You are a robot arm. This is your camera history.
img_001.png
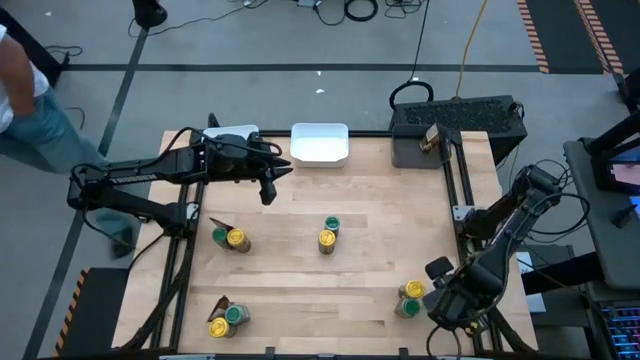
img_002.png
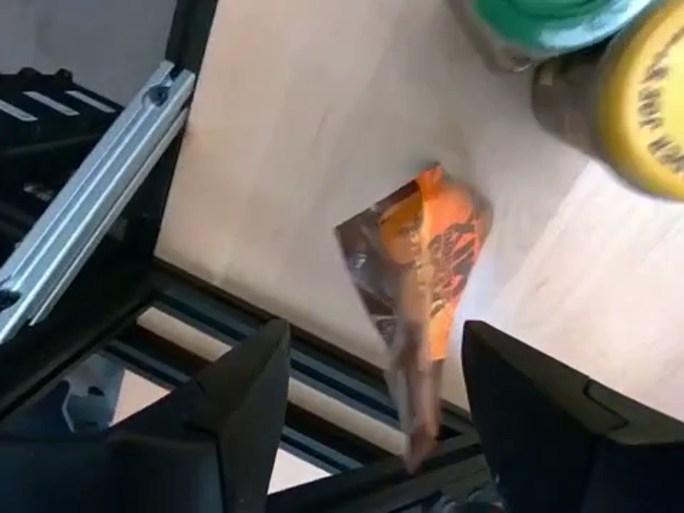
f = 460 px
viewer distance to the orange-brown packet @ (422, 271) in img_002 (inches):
5
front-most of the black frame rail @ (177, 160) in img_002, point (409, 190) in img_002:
point (409, 190) in img_002
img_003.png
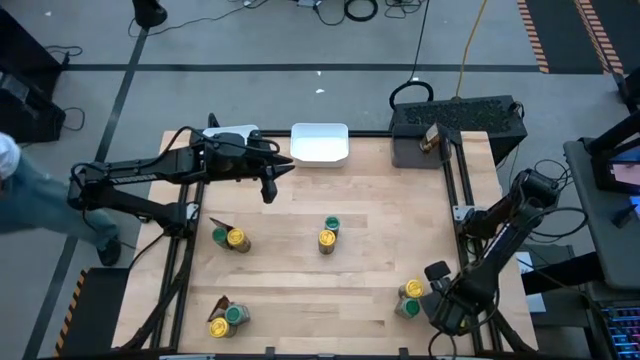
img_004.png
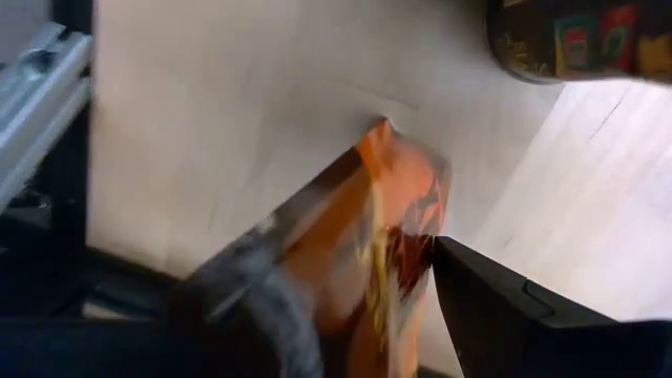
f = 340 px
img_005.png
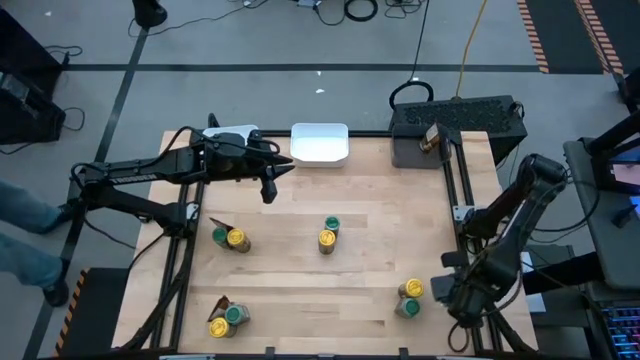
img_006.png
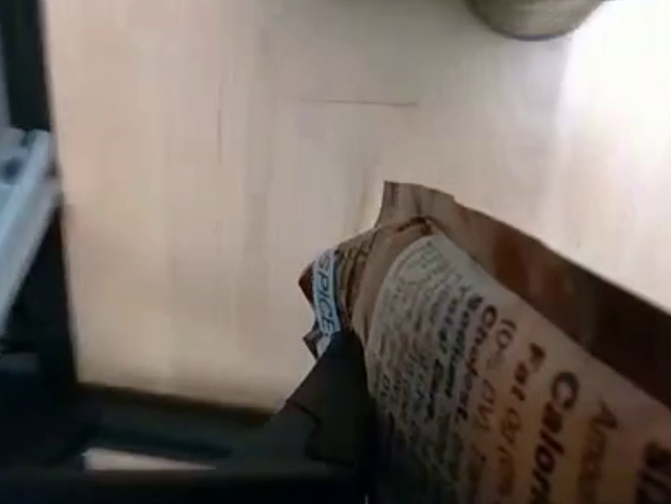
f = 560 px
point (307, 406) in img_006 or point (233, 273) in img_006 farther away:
point (233, 273) in img_006
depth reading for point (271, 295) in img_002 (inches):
10
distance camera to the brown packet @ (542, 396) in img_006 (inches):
2
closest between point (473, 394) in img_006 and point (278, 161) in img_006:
point (473, 394) in img_006
